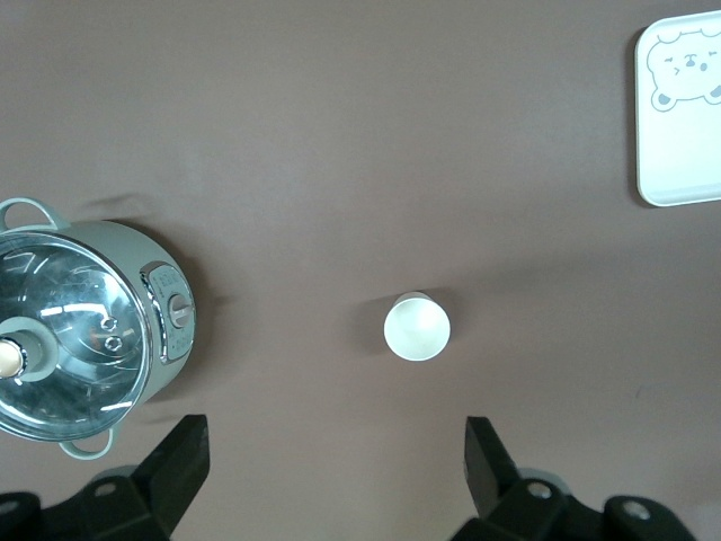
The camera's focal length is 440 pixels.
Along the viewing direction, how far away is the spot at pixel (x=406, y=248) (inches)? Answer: I'd say 23.0 inches.
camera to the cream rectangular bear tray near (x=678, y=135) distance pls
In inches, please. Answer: About 21.4 inches.
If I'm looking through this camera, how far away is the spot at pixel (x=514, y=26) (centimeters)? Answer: It's roughly 53.1 centimeters from the lens.
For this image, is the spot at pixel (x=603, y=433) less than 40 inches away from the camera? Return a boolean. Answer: True
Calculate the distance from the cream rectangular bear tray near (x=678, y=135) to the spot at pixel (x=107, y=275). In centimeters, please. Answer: That's roughly 72.4 centimeters.
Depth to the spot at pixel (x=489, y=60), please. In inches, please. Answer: I'd say 21.2 inches.
